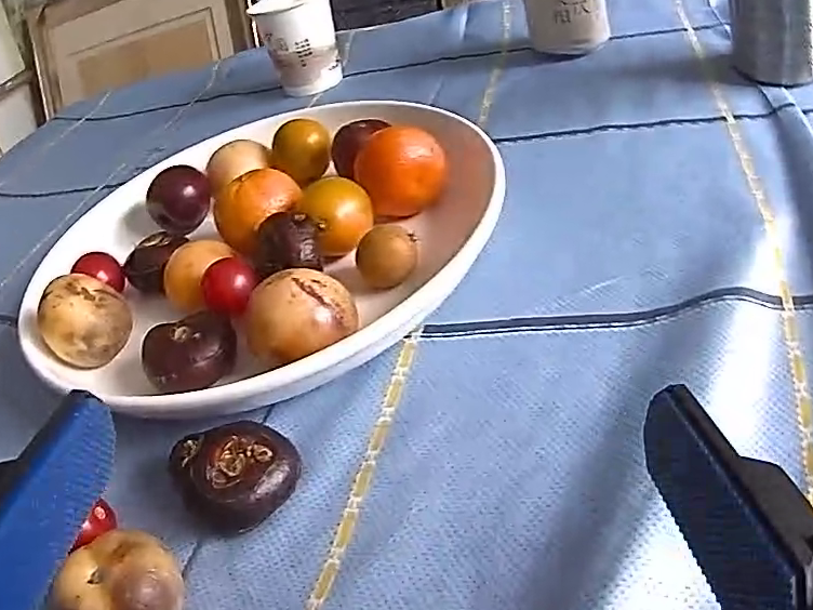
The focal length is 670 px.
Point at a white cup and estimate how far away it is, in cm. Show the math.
Position in the image: (296, 24)
Opposite edges: (268, 53), (334, 32)
Apparent span = √((334 − 268)² + (53 − 32)²) = 69 px
Actual span ≈ 5.9 cm
Distance from the camera = focal length × actual span ÷ apparent span = 670 × 5.9 ÷ 69 = 57.3 cm
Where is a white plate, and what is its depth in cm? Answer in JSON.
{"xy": [121, 380], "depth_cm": 27.5}
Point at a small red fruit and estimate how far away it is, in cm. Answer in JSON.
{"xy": [229, 278], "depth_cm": 28.2}
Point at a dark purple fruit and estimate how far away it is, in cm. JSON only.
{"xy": [194, 350], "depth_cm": 25.6}
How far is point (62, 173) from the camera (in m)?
0.582
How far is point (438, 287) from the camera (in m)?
0.241
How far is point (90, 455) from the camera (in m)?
0.101
